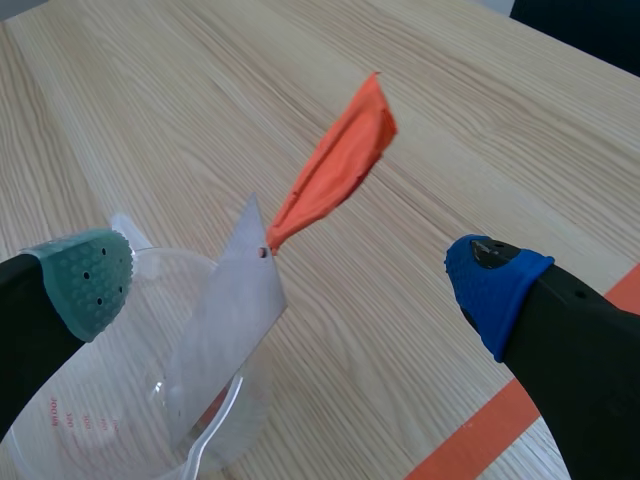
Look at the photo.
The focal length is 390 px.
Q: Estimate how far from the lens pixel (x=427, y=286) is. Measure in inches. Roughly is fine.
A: 10
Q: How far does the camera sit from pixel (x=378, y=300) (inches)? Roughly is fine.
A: 10
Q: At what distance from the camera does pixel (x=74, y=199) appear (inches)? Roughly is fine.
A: 13
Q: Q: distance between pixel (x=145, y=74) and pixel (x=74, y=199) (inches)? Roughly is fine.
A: 6
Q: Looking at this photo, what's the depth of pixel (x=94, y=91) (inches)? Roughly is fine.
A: 16
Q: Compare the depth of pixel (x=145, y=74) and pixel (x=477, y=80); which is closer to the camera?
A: pixel (x=477, y=80)
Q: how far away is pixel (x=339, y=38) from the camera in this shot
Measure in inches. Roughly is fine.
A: 16
